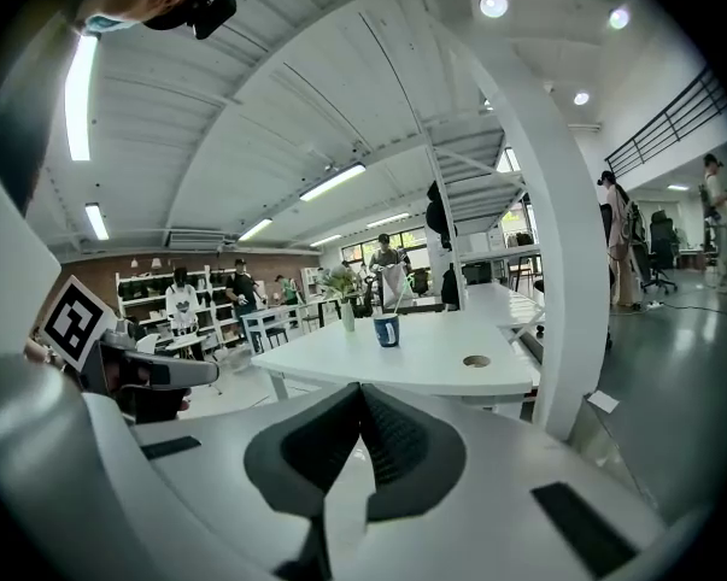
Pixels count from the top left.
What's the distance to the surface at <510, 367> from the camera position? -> Approximately 0.31 m.
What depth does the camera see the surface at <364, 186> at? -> Approximately 3.81 m.
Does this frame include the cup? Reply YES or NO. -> YES.
